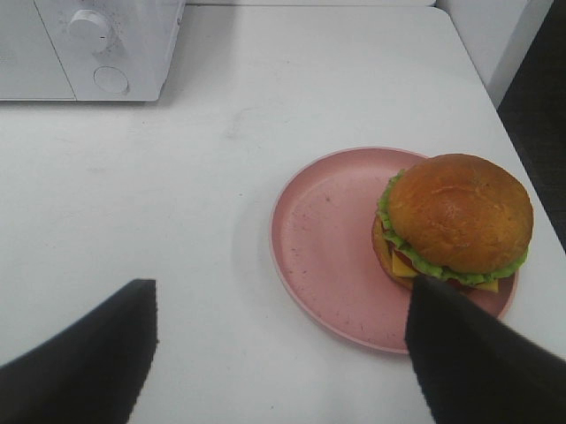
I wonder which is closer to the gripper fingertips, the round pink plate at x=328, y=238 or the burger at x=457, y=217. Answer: The burger.
